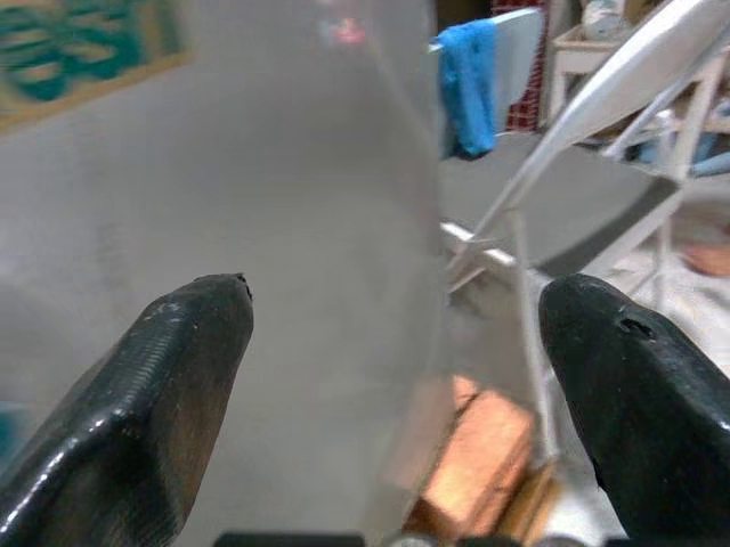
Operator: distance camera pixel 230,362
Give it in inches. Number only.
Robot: 3.6
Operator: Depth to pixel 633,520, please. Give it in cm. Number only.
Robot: 7.1
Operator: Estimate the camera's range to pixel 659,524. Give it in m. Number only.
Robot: 0.065
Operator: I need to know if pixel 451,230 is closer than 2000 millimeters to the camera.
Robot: yes
